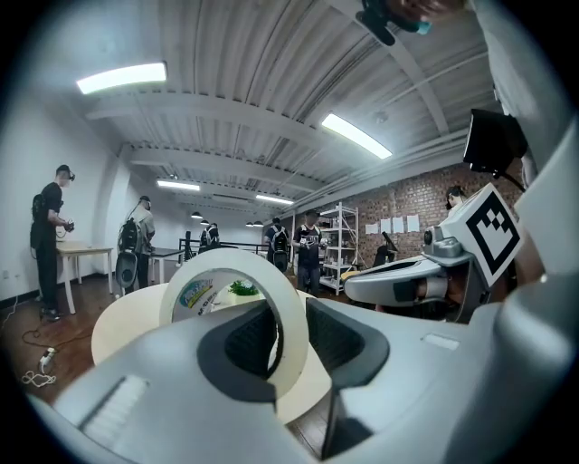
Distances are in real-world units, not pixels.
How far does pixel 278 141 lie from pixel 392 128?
202.3 cm

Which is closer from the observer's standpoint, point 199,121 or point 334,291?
point 199,121

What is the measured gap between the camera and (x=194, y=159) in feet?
8.388

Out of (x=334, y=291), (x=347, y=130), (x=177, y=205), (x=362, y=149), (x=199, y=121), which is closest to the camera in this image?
(x=347, y=130)

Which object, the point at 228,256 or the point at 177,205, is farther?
the point at 177,205

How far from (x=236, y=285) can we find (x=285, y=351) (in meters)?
0.493

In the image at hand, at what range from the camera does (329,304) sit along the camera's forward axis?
83 millimetres

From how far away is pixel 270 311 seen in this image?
0.082 meters

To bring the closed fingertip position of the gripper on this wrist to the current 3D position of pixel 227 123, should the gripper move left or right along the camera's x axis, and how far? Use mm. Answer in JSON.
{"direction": "left", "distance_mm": 1054}

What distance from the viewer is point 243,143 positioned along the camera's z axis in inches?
95.16

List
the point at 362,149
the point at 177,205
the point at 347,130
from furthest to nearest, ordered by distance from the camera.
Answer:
the point at 177,205
the point at 362,149
the point at 347,130

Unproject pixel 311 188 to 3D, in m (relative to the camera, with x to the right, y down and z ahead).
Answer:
(0.660, -1.234, 3.796)

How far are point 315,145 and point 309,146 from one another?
9.5 centimetres

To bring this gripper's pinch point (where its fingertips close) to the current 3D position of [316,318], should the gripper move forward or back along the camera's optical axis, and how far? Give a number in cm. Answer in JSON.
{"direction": "back", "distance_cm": 2.6}

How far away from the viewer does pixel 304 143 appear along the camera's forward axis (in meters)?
1.991

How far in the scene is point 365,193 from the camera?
2903 mm

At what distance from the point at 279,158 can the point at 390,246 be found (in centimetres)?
280.9

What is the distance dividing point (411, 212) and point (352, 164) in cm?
157.4

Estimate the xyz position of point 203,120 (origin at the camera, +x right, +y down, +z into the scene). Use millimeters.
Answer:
(-1460, -1891, 1712)

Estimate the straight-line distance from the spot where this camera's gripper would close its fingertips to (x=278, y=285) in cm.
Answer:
3.3

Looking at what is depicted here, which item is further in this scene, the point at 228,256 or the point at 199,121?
the point at 199,121

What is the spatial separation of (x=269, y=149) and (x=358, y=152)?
1826 millimetres

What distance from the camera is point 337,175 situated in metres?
3.430

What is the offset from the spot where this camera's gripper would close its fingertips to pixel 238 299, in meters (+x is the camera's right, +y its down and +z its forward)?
(-0.212, 0.221, 0.390)

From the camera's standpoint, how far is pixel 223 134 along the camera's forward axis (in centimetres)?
211.8

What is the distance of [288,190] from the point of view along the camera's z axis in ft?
15.201

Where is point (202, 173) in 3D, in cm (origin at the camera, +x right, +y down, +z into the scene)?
(-266.2, -179.3, 360.1)
